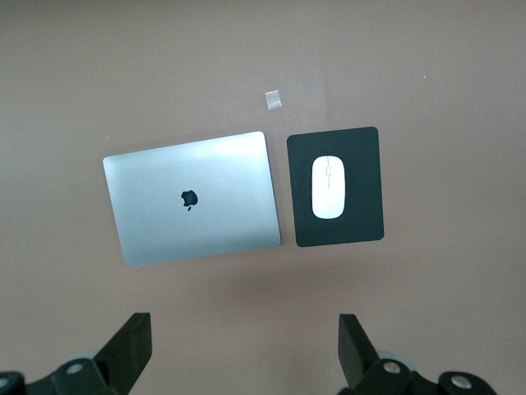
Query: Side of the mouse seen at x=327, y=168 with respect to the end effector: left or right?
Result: Right.
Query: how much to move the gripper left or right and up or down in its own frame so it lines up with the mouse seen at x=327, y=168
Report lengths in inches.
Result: 4.8 in right and 3.3 in up.
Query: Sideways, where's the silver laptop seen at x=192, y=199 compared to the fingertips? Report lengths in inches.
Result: 4.9 in left.
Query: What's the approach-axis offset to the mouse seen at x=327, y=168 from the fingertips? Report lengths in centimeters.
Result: 42.1 cm.
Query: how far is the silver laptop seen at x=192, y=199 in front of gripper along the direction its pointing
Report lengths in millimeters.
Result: 422 mm.
